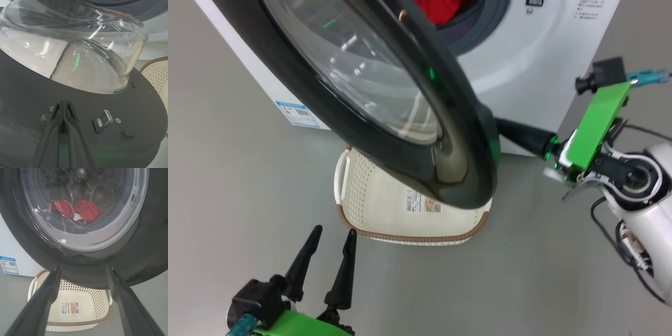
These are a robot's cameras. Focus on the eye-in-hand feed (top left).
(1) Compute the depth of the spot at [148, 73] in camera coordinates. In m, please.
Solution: 0.502 m
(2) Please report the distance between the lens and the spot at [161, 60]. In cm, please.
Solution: 45.1 cm
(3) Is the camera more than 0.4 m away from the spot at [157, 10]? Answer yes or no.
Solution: no
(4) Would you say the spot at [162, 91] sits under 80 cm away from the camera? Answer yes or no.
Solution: yes
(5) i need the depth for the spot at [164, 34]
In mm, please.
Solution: 357 mm
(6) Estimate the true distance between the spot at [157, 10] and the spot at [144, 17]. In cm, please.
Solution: 3.6 cm
